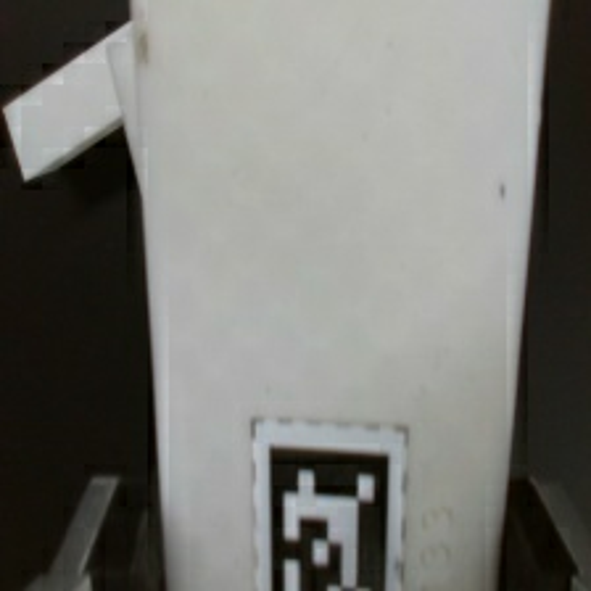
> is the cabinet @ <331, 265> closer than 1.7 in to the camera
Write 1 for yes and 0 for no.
0
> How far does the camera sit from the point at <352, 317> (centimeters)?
6.5 cm.
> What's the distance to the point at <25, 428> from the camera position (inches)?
The camera is 9.8 in from the point at <25, 428>.
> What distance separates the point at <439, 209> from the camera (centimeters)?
I'd estimate 6.3 cm.
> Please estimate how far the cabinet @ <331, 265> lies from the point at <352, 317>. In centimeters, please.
They're about 0.6 cm apart.
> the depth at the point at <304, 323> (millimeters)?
Looks like 66 mm.
